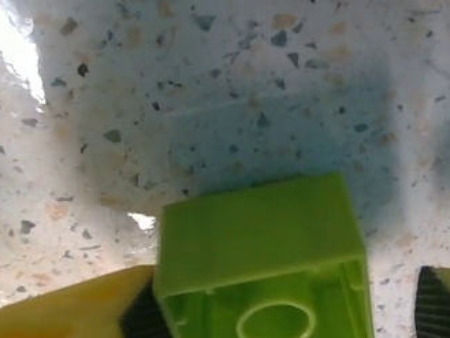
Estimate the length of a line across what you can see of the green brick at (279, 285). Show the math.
Real size ≈ 3.1 cm
Edges: (164, 310), (366, 267)
Size in the image = sqrt((366 - 164)^2 + (310 - 267)^2) = 207 px
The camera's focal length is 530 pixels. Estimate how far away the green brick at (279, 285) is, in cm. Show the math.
Depth = focal length * real size / size in the image = 530 * 3.1 / 207 = 7.9 cm
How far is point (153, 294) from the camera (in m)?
0.078
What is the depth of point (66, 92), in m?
0.083
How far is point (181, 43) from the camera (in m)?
0.081
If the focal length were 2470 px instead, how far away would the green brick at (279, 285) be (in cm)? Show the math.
Depth = focal length * real size / size in the image = 2470 * 3.1 / 207 = 37.0 cm
